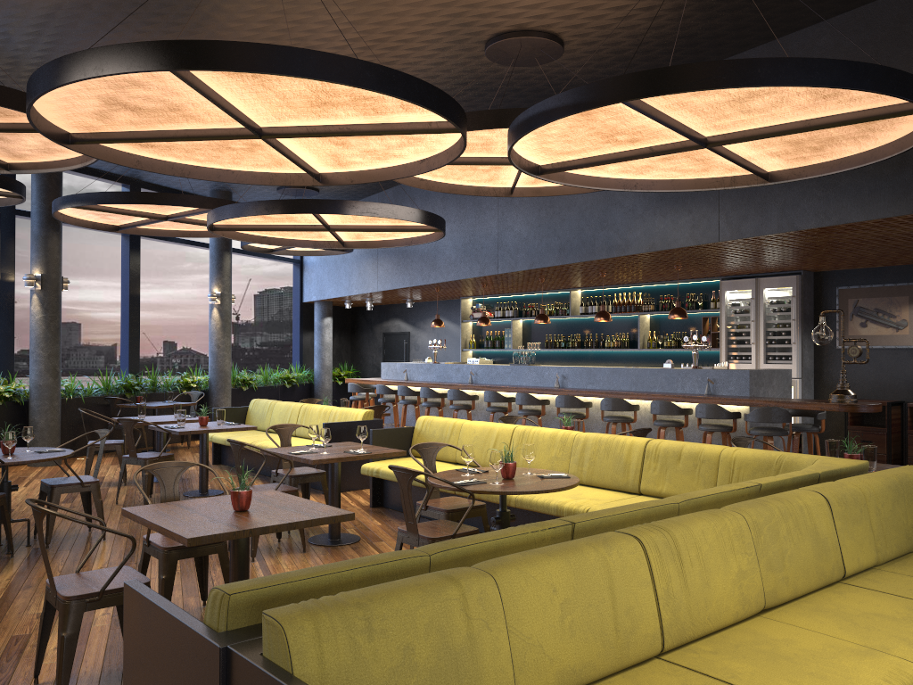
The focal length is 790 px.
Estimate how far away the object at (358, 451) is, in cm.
657.4
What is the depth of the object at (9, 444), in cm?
617.6
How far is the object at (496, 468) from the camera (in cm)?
504.2
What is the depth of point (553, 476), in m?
5.324
